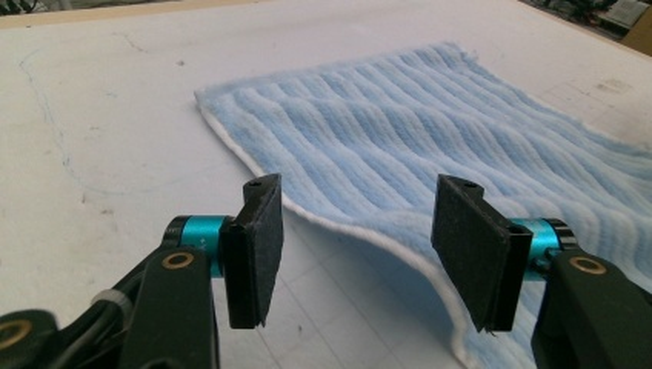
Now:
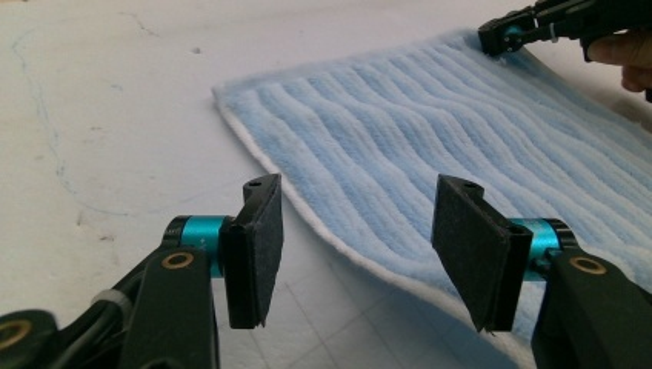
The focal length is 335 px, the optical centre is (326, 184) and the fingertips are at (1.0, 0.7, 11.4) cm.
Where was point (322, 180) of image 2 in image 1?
[285, 162]
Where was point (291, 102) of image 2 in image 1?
[261, 100]
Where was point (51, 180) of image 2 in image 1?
[59, 169]
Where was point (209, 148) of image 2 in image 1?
[192, 141]
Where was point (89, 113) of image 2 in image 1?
[89, 116]
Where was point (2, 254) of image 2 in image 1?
[21, 225]
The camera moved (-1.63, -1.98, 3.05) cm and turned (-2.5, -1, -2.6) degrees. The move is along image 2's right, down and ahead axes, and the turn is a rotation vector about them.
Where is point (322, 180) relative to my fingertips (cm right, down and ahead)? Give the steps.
Same point in image 1: (285, 162)
Lens distortion: small
With the camera's turn undone = (285, 162) rotated by (2.5, 1, 2.6) degrees = (292, 146)
Parallax in y = 146 - 180 = -34 px
Pixels from centre = 146 - 184 = -38 px
Depth = (focal length · move down - pixels from centre · move ahead) / parallax = (335 · (-1.98) - (-38) · 3.05) / (-34) = (-663.3 - (-115.9)) / (-34) = -547.4 / (-34) = 16.1 cm
Right of the camera = (x - centre x) · depth / focal length = (322 - 326) · 16.1 / 335 = -0.2 cm
Down from the camera = (y - centre y) · depth / focal length = (180 - 184) · 16.1 / 335 = -0.2 cm
Offset = (right, down, depth) - fingertips = (-0.2, -0.2, 16.1) - (1.0, 0.7, 11.4) = (-1.2, -0.9, 4.7) cm
If I closed now, would that point be between the fingertips? no
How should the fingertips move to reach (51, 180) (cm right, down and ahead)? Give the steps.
Same point in image 1: (59, 169)
Lens distortion: small
With the camera's turn undone = (59, 169) rotated by (2.5, 1, 2.6) degrees = (69, 143)
Parallax in y = 143 - 180 = -37 px
Pixels from centre = 143 - 184 = -41 px
Depth = (focal length · move down - pixels from centre · move ahead) / parallax = (335 · (-1.98) - (-41) · 3.05) / (-37) = (-663.3 - (-125.05)) / (-37) = -538.25 / (-37) = 14.5 cm
Right of the camera = (x - centre x) · depth / focal length = (51 - 326) · 14.5 / 335 = -11.9 cm
Down from the camera = (y - centre y) · depth / focal length = (180 - 184) · 14.5 / 335 = -0.2 cm
Offset = (right, down, depth) - fingertips = (-11.9, -0.2, 14.5) - (1.0, 0.7, 11.4) = (-12.9, -0.9, 3.1) cm
If I closed now, would that point be between the fingertips? no
